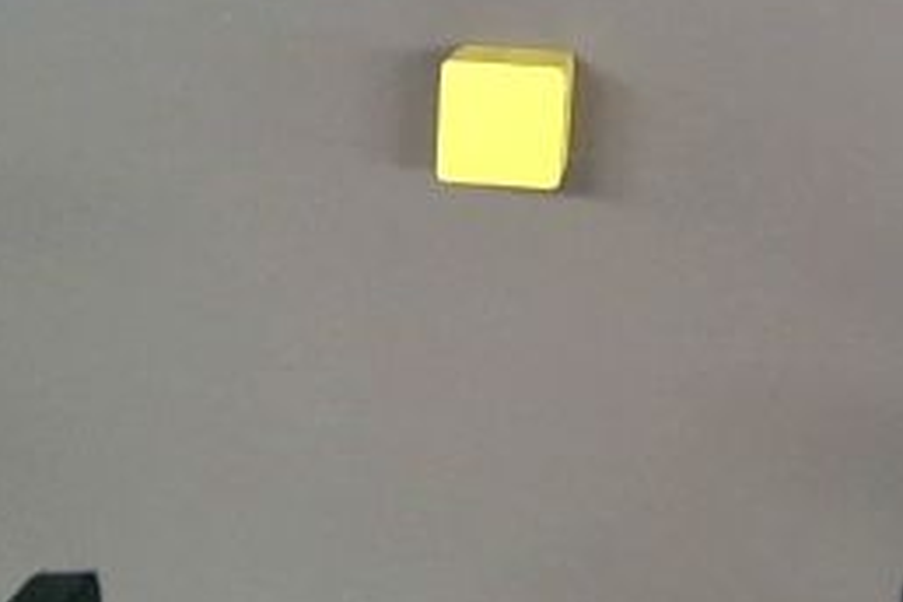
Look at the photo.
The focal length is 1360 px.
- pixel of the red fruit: not in the image
